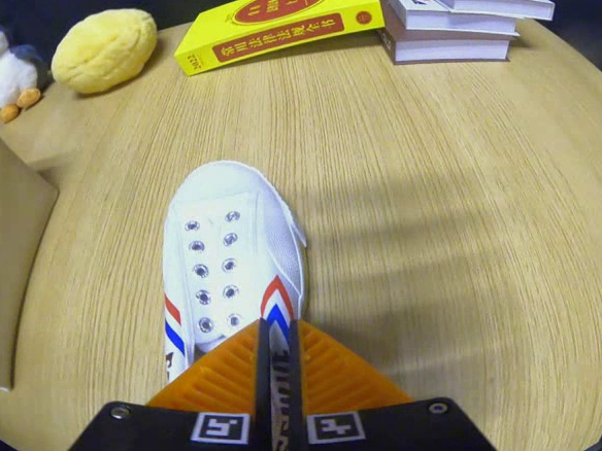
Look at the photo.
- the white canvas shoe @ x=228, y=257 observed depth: 0.17 m.
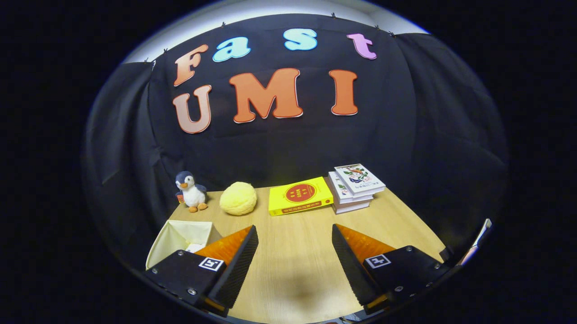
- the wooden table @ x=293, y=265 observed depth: 0.34 m.
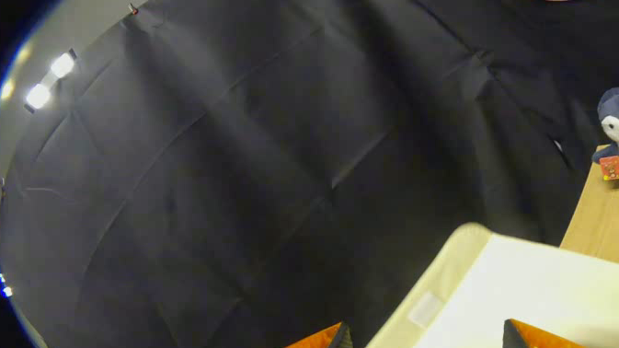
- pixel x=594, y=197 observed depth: 0.40 m.
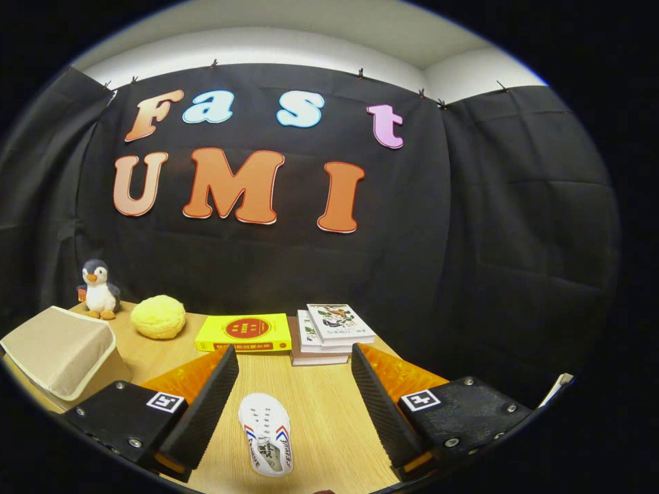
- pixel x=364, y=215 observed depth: 0.85 m.
